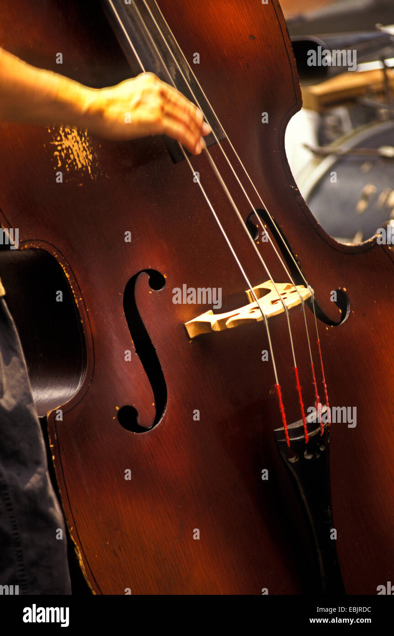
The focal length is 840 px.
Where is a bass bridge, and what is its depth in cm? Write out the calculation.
Position in the image: (252, 309)
Opposite edges: (186, 330), (308, 288)
Size in pixels = sqrt((308 - 186)^2 + (330 - 288)^2) = 129 px
True size: about 15.5 cm
Distance = focal length * true size / size in pixels = 840 * 15.5 / 129 = 100.9 cm
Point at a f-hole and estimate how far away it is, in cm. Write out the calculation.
Position in the image: (143, 355)
Opposite edges: (143, 270), (144, 432)
Size in pixels = sqrt((144 - 143)^2 + (432 - 270)^2) = 162 px
True size: about 19.0 cm
Distance = focal length * true size / size in pixels = 840 * 19.0 / 162 = 98.5 cm
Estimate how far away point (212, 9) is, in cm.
110.6
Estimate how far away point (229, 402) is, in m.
1.010
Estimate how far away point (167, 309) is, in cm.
99.7
